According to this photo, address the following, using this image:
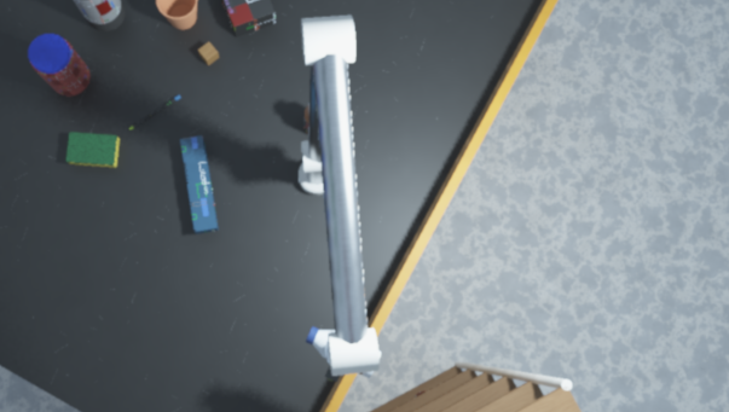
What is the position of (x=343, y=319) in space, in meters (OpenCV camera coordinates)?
(-0.029, 0.160, 1.004)

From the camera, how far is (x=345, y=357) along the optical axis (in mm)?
1001

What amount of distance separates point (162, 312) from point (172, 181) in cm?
28.3

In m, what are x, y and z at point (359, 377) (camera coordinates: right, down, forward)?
(-0.015, 0.524, 2.175)

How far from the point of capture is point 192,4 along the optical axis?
159.8 centimetres

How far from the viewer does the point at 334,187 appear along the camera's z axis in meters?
0.981

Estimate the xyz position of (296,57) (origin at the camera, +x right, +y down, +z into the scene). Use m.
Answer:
(-0.154, -0.336, 1.627)

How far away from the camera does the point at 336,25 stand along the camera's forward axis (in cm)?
95.1

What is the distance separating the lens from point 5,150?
1.526 m

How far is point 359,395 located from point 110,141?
1096 millimetres

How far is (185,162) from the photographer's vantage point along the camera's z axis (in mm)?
1522

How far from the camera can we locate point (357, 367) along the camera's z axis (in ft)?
3.311

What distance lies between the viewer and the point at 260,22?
159.8cm

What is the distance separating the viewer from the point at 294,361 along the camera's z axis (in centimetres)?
150.9

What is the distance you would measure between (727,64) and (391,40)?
4.647ft
